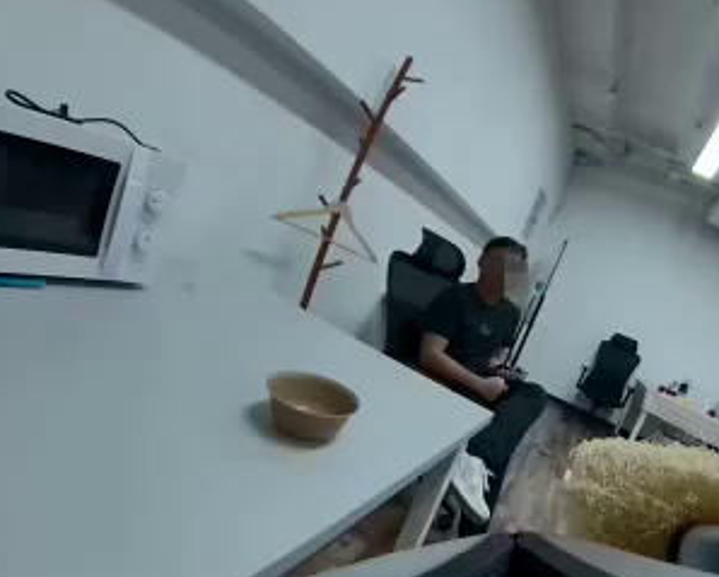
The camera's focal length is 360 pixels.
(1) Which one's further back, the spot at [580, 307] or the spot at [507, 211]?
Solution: The spot at [580, 307]
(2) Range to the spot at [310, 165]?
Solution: 1.60 m
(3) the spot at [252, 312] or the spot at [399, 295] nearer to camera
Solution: The spot at [252, 312]
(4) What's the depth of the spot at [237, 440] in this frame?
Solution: 0.39 m
